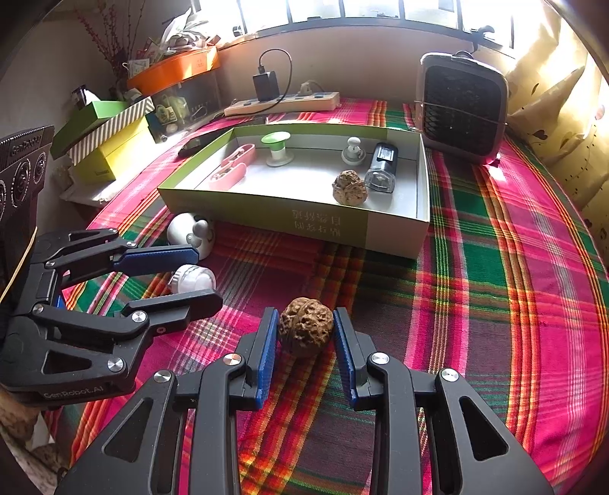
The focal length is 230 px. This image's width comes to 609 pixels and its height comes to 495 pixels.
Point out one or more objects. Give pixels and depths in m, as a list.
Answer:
- grey knob (353,151): 0.216 m
- green spool (277,147): 0.240 m
- green tray (267,213): 0.168 m
- white mouse-shaped gadget (190,234): 0.163 m
- plaid worktop (495,286): 0.122 m
- walnut (305,326): 0.104 m

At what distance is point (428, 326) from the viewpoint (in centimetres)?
11.8

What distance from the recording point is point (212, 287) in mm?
140

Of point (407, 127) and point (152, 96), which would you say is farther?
point (152, 96)

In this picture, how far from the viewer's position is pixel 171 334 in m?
0.136

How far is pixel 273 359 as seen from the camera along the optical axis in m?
0.098

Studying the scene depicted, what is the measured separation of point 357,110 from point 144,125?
0.485 m

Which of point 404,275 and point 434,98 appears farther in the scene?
point 434,98

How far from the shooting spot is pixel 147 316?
0.088m

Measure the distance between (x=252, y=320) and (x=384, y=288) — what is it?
84 millimetres

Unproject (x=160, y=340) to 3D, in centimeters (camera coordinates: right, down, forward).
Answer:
(-9.8, 5.9, 13.3)

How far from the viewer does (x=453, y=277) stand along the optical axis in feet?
0.440

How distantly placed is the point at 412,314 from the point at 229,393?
0.108m

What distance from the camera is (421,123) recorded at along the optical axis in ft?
0.752

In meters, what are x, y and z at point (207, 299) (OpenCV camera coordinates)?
(-0.050, 0.023, 0.116)

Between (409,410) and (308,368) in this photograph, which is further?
(308,368)

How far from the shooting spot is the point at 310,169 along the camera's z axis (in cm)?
23.5

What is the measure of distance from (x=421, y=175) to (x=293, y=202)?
0.383 ft
